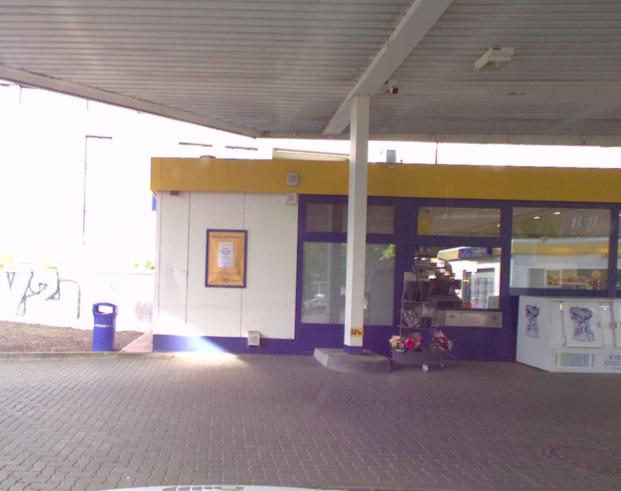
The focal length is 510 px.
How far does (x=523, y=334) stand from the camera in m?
9.92

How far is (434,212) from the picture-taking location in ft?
37.6

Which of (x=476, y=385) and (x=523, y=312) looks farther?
(x=523, y=312)

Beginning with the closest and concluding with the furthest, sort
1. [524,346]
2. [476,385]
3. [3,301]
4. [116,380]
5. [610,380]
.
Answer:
[116,380] → [476,385] → [610,380] → [524,346] → [3,301]

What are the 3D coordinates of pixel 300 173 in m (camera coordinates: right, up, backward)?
(-0.26, 1.28, -9.55)

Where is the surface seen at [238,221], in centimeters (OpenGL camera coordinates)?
(-136, 44, -937)

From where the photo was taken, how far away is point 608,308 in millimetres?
9585

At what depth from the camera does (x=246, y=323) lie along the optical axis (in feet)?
30.3

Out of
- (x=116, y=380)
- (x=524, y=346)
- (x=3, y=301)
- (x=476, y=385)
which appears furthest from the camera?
(x=3, y=301)

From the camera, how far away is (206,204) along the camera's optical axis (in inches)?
365

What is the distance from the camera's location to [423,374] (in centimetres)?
824

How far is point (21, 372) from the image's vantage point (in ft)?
23.7

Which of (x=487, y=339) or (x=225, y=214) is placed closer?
(x=225, y=214)

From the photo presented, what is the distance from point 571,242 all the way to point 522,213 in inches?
203

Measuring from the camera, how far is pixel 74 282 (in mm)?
14543

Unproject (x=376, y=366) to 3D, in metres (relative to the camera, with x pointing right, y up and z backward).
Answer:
(0.94, -1.83, -8.11)

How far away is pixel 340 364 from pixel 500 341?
351 cm

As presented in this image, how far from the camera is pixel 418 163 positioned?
9960 mm

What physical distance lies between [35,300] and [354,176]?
12.1 metres

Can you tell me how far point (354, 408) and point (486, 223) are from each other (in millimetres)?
8430

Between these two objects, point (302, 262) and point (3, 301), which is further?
point (3, 301)

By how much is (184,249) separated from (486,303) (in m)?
5.61

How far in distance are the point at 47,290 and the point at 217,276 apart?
9.18 metres
